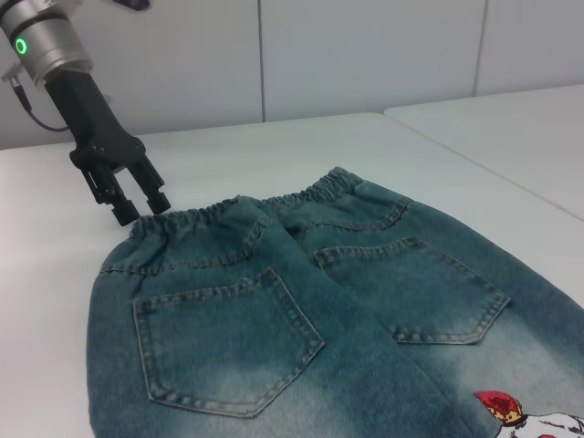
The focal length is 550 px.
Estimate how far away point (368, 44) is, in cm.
83.5
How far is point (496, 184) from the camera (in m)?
0.63
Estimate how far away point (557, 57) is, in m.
0.96
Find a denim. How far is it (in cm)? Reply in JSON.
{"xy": [335, 309], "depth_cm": 39.4}
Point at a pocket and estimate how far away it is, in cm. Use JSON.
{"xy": [222, 349], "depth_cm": 37.8}
